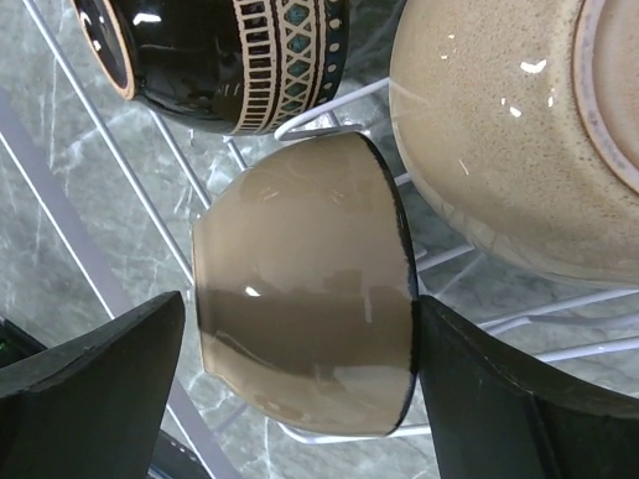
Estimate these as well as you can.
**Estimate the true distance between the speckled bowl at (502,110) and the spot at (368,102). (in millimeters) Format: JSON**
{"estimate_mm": 137}

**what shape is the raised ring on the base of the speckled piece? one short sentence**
It looks circular, though the frame cuts part of it off.

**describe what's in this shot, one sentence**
A gripper's dark fingers are on either side of a smooth tan bowl in a white wire rack, with a dark patterned piece and a speckled bowl next to it.

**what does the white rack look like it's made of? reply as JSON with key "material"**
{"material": "coated metal wire"}

